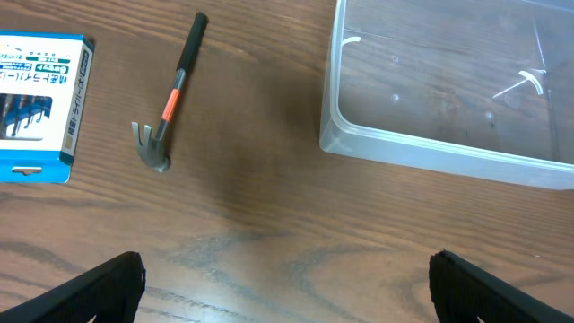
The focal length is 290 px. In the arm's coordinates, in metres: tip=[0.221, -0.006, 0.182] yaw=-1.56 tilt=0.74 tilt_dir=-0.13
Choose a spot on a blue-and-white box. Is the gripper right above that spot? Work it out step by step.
Blue-and-white box: at (45, 57)
Spot straight below the gripper: (259, 250)
Offset right in the image: about -0.218 m
Offset up in the image: about 0.177 m
Image right, in the arm's axes = (cos(yaw), sin(yaw)) = (cos(-1.56), sin(-1.56)) = (0.011, -1.000)
Image up, in the arm's axes = (-sin(yaw), cos(yaw)) = (1.000, 0.011)
Move = offset right * image right + offset up * image up = -0.218 * (0.011, -1.000) + 0.177 * (1.000, 0.011) = (0.175, 0.220) m
Target = tip + move = (0.221, -0.006) + (0.175, 0.220) = (0.396, 0.214) m
Distance to move = sqrt(0.175^2 + 0.220^2) = 0.281 m
Lined up (within 0.02 m)? 0.281 >= 0.02, so no
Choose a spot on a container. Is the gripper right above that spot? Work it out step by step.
Container: at (449, 93)
Spot straight below the gripper: (259, 250)
Offset right in the image: about 0.224 m
Offset up in the image: about 0.185 m
Image right, in the arm's axes = (cos(yaw), sin(yaw)) = (cos(-1.56), sin(-1.56)) = (0.011, -1.000)
Image up, in the arm's axes = (-sin(yaw), cos(yaw)) = (1.000, 0.011)
Move = offset right * image right + offset up * image up = 0.224 * (0.011, -1.000) + 0.185 * (1.000, 0.011) = (0.187, -0.222) m
Target = tip + move = (0.221, -0.006) + (0.187, -0.222) = (0.408, -0.228) m
Distance to move = sqrt(0.187^2 + (-0.222)^2) = 0.290 m
Lined up (within 0.02 m)? 0.290 >= 0.02, so no
